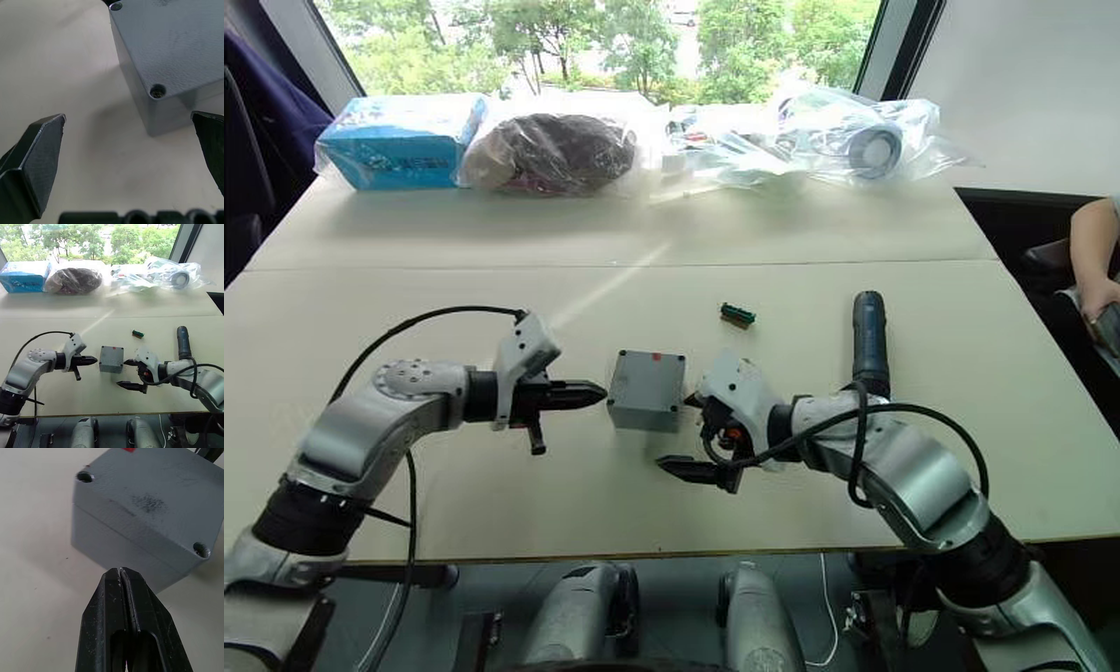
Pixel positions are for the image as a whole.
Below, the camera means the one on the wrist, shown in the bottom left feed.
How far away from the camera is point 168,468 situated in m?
0.11

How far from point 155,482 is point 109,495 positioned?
30 mm

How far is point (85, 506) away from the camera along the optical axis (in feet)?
0.32

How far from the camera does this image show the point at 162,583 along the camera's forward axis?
0.11 metres

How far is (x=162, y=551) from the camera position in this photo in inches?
3.68

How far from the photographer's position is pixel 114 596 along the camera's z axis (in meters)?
0.07

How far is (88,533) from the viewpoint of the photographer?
113mm

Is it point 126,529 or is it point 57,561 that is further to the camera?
point 57,561

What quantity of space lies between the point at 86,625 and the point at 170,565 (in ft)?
0.19

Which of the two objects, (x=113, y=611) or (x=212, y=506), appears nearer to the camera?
(x=113, y=611)

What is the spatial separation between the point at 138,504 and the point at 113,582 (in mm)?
40

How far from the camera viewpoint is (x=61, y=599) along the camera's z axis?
0.12 metres

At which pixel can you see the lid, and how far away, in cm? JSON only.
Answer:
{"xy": [157, 500], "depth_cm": 9.5}

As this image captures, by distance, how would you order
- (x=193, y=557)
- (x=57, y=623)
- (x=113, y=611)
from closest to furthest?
(x=113, y=611), (x=193, y=557), (x=57, y=623)

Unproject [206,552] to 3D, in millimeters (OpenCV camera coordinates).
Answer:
(43, -4, 87)

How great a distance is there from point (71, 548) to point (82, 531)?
0.03 m

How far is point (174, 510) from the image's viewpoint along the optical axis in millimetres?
94

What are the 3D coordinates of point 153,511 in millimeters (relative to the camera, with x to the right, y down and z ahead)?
(20, -24, 90)
